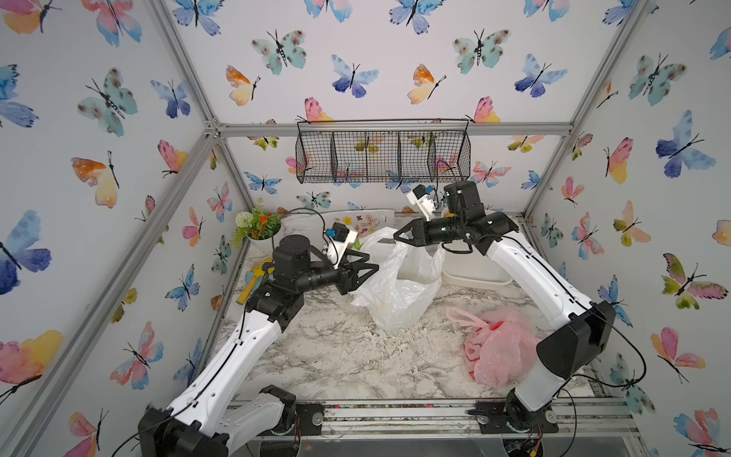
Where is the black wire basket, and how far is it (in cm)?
(335, 151), 99.8 cm
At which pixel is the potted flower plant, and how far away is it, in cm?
(261, 228), 99.1 cm
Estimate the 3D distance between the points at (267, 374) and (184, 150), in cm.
69.6
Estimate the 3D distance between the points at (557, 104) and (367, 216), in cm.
74.1
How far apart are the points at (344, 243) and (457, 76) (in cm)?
63.1
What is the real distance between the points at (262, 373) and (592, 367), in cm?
99.5
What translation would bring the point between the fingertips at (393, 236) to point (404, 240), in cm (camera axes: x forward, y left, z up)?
-2.8, -2.4, -1.0
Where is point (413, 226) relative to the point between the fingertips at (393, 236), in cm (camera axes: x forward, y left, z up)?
-4.8, -4.4, 2.2
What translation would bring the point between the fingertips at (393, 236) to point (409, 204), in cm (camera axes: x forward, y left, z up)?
-4.0, -3.6, 7.7
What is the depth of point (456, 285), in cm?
101.2
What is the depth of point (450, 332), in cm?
91.0
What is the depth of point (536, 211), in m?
1.214
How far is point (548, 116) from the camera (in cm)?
93.9
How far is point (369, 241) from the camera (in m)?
0.767
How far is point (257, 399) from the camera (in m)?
0.616
